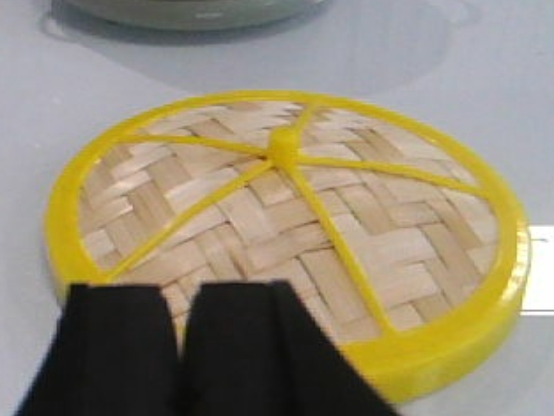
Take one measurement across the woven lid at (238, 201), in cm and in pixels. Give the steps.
True span ≈ 21.6 cm
Edge pixels: (83, 148), (521, 300)
Apparent span = √((521 − 83)² + (300 − 148)²) = 464 px
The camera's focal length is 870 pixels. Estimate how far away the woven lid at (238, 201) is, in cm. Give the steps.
Distance from the camera = focal length × true span / apparent span = 870 × 21.6 / 464 = 40.5 cm
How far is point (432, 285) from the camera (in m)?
0.346
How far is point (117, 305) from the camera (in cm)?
10.8
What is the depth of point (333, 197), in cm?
37.9
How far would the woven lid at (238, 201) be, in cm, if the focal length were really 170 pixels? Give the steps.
Distance from the camera = focal length × true span / apparent span = 170 × 21.6 / 464 = 7.9 cm
